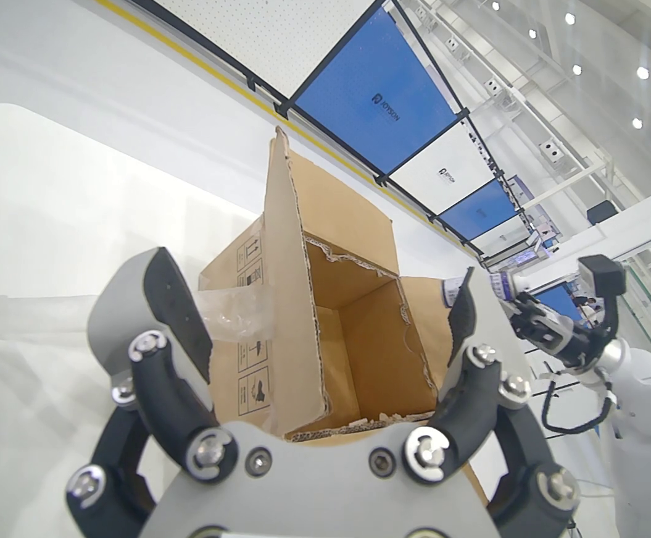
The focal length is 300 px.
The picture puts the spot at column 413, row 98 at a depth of 8.2 feet.
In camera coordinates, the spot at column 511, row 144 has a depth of 18.8 feet.
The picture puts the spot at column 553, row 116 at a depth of 18.9 feet.
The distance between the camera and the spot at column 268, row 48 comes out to 6.4 feet.
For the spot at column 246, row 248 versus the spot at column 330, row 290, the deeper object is the spot at column 330, row 290.
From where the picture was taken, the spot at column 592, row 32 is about 15.9 feet away.
